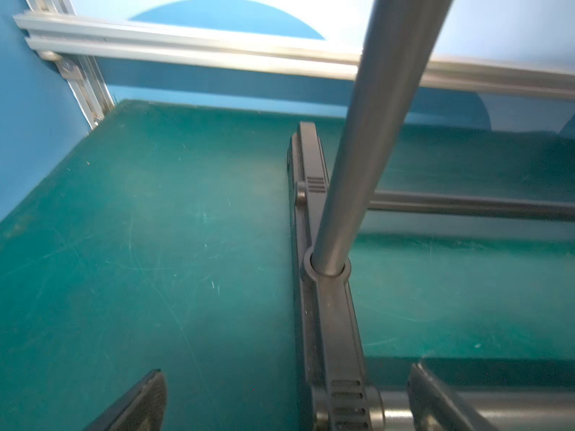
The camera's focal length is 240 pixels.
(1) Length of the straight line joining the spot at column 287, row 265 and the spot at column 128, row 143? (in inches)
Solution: 9.2 inches.
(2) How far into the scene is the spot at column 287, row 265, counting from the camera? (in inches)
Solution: 7.6 inches.
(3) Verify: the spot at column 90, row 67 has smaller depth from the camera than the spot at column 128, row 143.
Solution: No.
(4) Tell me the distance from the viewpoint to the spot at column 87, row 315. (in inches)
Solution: 6.1 inches.
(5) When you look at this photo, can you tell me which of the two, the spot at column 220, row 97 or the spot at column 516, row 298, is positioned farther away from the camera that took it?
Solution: The spot at column 220, row 97.
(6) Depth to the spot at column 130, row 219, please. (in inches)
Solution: 8.3 inches.
